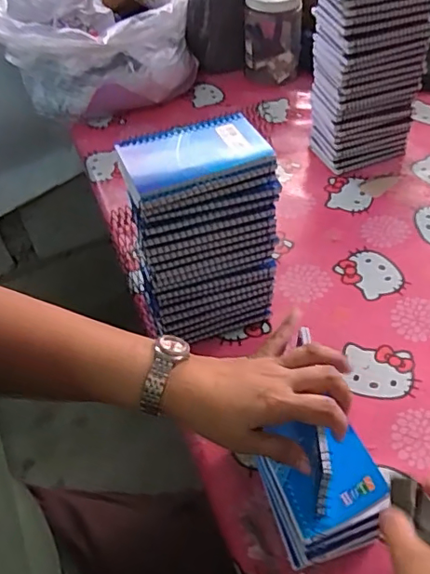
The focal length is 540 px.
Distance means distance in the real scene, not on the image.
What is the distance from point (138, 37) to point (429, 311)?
0.63 m

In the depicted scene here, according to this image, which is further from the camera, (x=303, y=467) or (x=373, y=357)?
(x=373, y=357)

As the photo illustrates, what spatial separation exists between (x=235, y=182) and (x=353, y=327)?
0.816 feet

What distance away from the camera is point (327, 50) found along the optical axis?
0.72 m

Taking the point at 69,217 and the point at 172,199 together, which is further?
the point at 69,217

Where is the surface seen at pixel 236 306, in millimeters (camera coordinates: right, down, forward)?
(26, 22, 612)

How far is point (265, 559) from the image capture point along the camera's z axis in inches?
18.58

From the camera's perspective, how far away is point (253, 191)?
502 millimetres

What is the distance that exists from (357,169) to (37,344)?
0.57 m

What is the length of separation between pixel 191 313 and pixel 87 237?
0.77 meters

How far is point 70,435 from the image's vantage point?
1.40 meters

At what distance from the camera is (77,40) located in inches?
33.37

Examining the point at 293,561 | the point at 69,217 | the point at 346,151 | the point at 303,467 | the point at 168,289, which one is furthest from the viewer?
the point at 69,217

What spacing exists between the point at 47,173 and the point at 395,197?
73.0cm

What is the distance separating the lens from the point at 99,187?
847 mm

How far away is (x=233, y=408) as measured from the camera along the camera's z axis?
16.07 inches

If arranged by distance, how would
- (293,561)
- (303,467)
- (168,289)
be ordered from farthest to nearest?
(168,289), (293,561), (303,467)

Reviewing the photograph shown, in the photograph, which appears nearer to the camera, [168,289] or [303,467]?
[303,467]

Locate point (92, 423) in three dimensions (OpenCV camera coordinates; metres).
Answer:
(-0.311, 0.350, 1.408)

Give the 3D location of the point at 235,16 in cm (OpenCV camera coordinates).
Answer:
(3.7, -48.2, 94.7)

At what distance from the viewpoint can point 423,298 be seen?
651 millimetres

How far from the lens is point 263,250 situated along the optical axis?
1.842 ft

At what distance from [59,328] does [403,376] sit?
0.37 m
